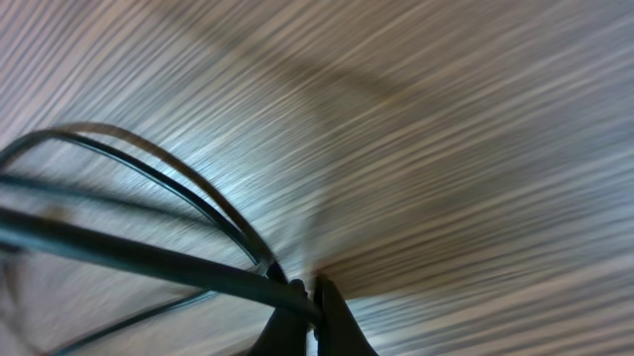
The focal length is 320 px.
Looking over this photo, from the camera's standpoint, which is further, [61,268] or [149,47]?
[61,268]

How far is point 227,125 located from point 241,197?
0.02m

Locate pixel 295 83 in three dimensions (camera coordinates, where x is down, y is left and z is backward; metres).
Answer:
(-0.025, 0.005, -0.087)

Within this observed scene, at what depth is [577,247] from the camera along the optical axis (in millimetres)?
78

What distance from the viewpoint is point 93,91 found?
0.344ft

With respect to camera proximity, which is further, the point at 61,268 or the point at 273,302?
the point at 61,268

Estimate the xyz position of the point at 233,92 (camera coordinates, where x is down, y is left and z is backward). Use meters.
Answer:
(-0.024, 0.023, -0.092)

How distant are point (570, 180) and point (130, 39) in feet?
0.41

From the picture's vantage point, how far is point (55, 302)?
0.443 ft

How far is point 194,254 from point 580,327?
11.4cm

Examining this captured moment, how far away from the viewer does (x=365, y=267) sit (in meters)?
0.09

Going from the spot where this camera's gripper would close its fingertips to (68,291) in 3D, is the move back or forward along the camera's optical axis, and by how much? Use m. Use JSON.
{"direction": "forward", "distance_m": 0.036}

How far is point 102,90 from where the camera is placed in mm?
104

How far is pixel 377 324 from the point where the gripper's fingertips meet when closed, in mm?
23

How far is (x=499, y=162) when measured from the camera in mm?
78

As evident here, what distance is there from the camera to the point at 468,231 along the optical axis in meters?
0.08

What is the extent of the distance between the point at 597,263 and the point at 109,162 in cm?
14.6

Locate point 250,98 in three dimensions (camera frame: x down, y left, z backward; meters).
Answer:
(-0.022, 0.018, -0.091)

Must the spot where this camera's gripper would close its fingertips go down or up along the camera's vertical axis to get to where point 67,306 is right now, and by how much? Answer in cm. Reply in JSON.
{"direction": "down", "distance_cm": 1.9}

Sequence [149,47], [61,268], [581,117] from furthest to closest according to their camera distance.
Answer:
[61,268] > [149,47] > [581,117]

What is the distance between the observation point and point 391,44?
0.08 meters

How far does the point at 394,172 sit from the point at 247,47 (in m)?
0.05

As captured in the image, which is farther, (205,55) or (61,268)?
(61,268)

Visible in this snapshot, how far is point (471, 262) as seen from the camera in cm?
8.6

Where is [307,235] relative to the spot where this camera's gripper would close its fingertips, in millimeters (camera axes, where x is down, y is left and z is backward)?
(-17, 2, -2)

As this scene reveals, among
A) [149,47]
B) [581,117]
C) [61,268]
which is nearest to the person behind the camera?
[581,117]
